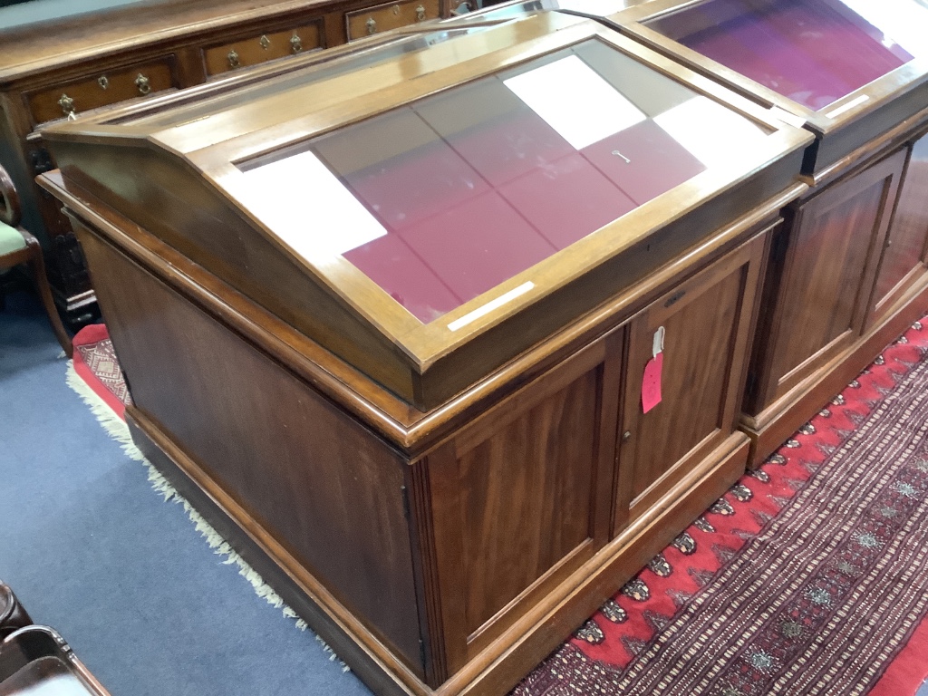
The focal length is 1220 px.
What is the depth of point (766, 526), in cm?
274.9
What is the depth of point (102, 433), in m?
3.142
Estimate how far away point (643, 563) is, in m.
2.644
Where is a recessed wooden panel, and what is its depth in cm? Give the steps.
Location: (266, 445)
Endpoints: (77, 226), (419, 671)
Size in pixels = sqrt((419 - 77)**2 + (671 - 226)**2) = 561 px
Real size ~ 107.7 cm
Depth = focal length * real size / size in pixels = 1220 * 107.7 / 561 = 234.2 cm
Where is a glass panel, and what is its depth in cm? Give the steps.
Location: (496, 175)
Endpoints: (276, 230), (751, 122)
Size in pixels = sqrt((751 - 276)**2 + (230 - 122)**2) = 487 px
Real size ~ 86.1 cm
Depth = focal length * real size / size in pixels = 1220 * 86.1 / 487 = 215.7 cm
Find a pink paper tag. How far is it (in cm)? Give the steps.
Location: (652, 382)
Endpoints: (647, 412), (658, 352)
Size in pixels = sqrt((658 - 647)**2 + (412 - 352)**2) = 61 px
Real size ~ 11.7 cm
Depth = focal length * real size / size in pixels = 1220 * 11.7 / 61 = 234.0 cm
